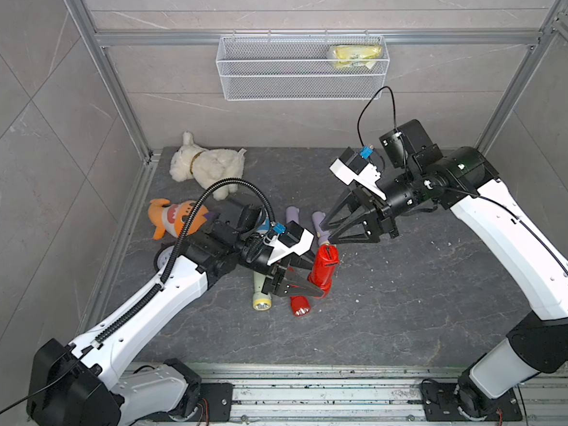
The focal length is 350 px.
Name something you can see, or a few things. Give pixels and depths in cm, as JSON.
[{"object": "yellow item in basket", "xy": [347, 55], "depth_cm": 86.4}]
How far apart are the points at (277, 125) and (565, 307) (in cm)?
91.9
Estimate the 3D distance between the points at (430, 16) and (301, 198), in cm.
61.8
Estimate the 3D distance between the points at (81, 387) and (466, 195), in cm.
50.7
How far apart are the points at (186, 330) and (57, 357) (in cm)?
47.6
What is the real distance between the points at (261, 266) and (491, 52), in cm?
88.2
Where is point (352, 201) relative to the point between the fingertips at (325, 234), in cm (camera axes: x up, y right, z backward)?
5.3, 4.6, -1.2
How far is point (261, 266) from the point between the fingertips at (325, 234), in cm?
12.9
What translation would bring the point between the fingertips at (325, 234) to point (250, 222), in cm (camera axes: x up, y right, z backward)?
1.5, -12.6, -3.6
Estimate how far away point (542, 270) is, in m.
0.430
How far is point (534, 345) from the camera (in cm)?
45.6
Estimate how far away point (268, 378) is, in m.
0.796
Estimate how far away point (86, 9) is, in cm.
87.9
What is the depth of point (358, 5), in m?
0.884
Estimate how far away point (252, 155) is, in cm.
122.4
